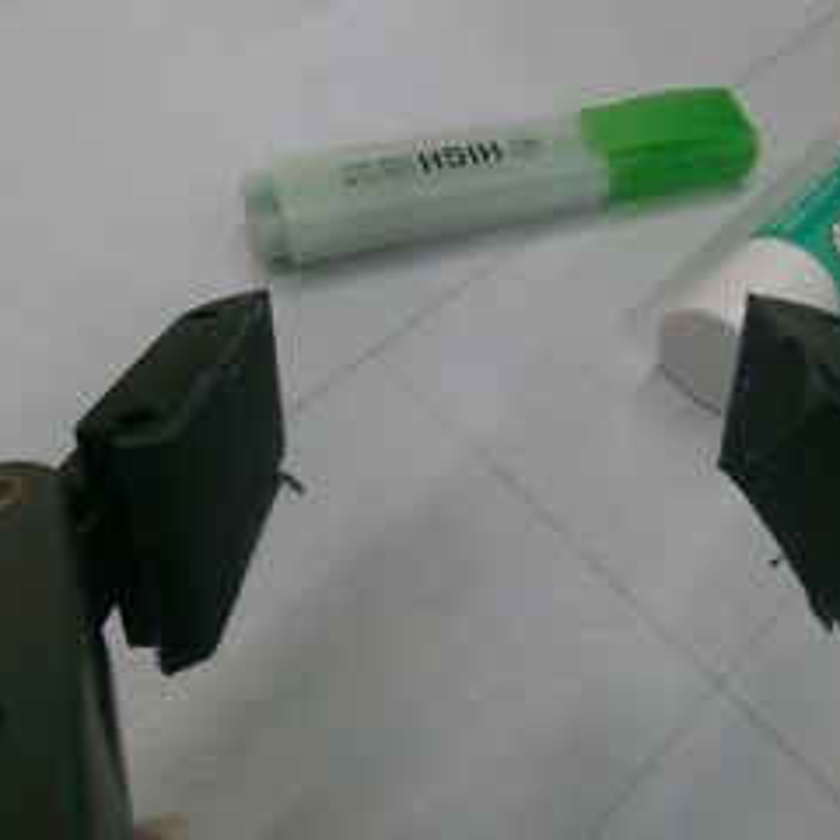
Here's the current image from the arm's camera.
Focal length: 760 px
**Question:** How far should the jaws open to grab the bright green cap? Don't use digits.
**Answer:** two centimetres

**Question:** How far should the jaws open to grab the green highlighter? Don't use digits.
**Answer:** two centimetres

**Question:** How big is the green highlighter along its longest side? Don't use digits.
**Answer:** twelve centimetres

